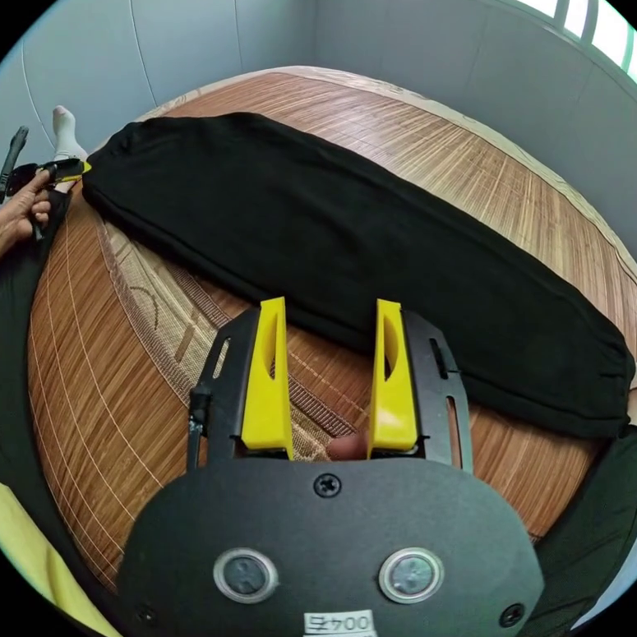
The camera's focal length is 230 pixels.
Estimate the camera's range to point <399, 132>.
Options: 32 centimetres | 15 centimetres
32 centimetres
Range to point <378, 192>?
Options: 23 centimetres | 65 centimetres | 39 centimetres
23 centimetres
I need to know if point <340, 422> is closer than 7 centimetres to the camera.
Options: No | Yes
No
I'm wondering how far point <505, 326> is from point <378, 192>.
Options: 20 centimetres | 38 centimetres | 10 centimetres | 5 centimetres
20 centimetres
More than 30 centimetres between the camera and point <193, 311>?
Options: Yes | No
No
how far point <340, 422> from point <485, 187>
Options: 40 centimetres | 73 centimetres
40 centimetres
